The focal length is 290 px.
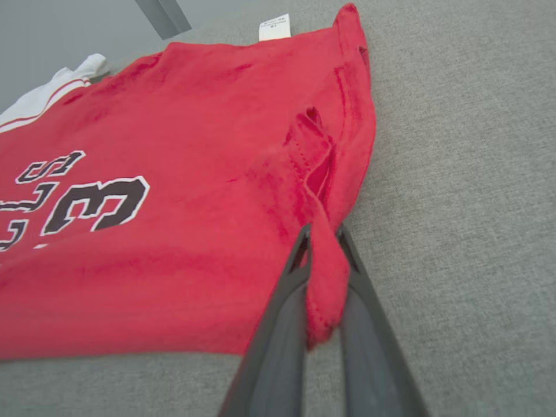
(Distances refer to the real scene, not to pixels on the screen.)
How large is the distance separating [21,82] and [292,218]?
0.911 metres

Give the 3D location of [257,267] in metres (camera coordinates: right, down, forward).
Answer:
(-0.009, 0.026, 0.128)

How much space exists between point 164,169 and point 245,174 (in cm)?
5.8

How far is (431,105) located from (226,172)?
0.414ft

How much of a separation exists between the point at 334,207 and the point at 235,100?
0.125m

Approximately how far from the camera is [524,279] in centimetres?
10.3

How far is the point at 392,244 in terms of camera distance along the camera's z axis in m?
0.127

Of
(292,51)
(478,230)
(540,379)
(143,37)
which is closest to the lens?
(540,379)

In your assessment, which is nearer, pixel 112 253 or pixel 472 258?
pixel 472 258

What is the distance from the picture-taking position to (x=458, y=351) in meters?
0.102

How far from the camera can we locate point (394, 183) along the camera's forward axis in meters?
0.141

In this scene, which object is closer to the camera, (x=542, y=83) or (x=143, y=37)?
(x=542, y=83)

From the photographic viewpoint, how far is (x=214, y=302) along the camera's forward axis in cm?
13.0

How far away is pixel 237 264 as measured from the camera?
13.2 cm

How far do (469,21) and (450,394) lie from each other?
23.8 centimetres

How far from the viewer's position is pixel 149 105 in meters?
0.231

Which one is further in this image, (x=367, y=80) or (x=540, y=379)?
(x=367, y=80)

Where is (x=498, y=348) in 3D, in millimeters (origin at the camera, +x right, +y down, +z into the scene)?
(83, 53, 97)

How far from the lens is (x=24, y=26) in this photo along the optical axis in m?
0.620

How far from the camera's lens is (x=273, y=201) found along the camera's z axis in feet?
0.456

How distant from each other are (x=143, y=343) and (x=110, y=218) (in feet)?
0.259

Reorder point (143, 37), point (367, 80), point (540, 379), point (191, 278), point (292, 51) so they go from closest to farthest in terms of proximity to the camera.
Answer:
point (540, 379) → point (191, 278) → point (367, 80) → point (292, 51) → point (143, 37)

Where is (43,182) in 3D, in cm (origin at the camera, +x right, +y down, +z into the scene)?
(-17.2, -1.9, 22.7)
